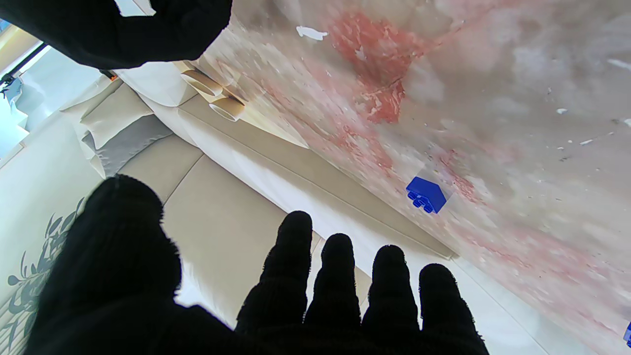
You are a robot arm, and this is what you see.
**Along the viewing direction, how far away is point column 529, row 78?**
12.3 cm.

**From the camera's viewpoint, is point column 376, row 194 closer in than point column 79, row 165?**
Yes.

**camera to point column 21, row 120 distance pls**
183.0 cm.

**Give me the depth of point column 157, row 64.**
85.6 cm.

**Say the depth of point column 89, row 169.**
70.5 cm.

